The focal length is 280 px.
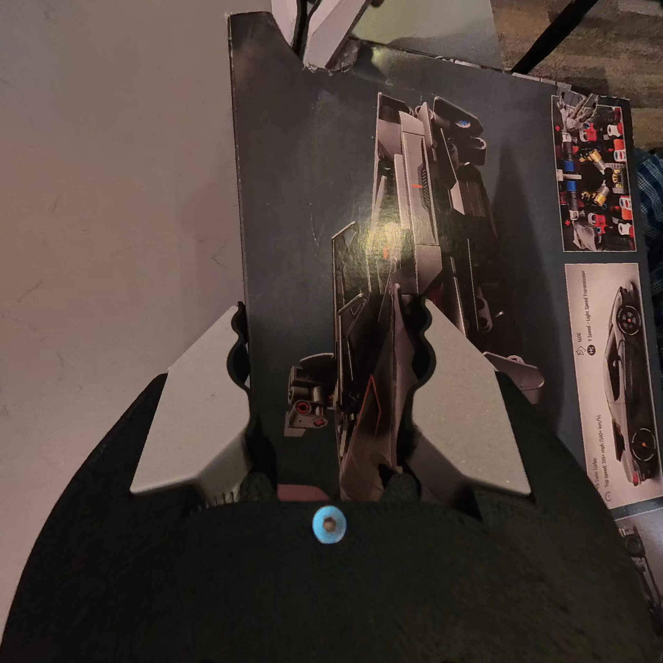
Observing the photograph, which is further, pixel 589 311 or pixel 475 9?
pixel 475 9

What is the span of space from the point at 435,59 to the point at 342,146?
7.9 cm

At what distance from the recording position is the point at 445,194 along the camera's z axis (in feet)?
0.498

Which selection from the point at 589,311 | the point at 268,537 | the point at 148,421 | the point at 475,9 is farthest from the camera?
the point at 475,9

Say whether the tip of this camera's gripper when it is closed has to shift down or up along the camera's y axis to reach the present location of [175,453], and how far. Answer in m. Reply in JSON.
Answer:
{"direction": "down", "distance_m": 0.044}

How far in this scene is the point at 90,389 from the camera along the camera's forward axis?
16.3 centimetres

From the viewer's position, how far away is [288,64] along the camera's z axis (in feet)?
0.431

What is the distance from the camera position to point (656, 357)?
0.593ft

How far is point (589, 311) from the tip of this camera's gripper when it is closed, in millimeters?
160

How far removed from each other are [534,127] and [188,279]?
0.233m

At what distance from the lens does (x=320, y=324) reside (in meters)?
0.130

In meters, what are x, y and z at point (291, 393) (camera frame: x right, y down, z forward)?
(-0.018, 0.028, 0.125)

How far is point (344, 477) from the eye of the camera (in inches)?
5.06

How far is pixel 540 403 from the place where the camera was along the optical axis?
160mm

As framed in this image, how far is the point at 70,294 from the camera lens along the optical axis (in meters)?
0.164

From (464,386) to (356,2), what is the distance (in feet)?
0.542

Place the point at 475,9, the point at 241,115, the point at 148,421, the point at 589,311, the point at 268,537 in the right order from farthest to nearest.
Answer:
the point at 475,9
the point at 589,311
the point at 241,115
the point at 148,421
the point at 268,537

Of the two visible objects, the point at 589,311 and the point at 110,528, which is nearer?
the point at 110,528

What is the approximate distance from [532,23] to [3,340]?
2.064 m

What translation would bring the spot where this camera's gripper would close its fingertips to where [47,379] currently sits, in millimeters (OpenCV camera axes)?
(-162, 43, 7)

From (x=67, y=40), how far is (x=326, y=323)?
23.9 centimetres

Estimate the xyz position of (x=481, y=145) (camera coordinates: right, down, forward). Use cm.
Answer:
(8.5, -10.6, 15.8)

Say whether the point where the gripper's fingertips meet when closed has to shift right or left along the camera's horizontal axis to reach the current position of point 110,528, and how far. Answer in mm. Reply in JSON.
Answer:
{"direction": "left", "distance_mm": 41}

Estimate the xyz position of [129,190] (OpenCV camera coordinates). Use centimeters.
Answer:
(-12.7, -8.8, 17.4)

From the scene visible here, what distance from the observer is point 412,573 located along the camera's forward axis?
1.71 inches

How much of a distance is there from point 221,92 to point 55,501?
275 millimetres

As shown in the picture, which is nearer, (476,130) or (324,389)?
(324,389)
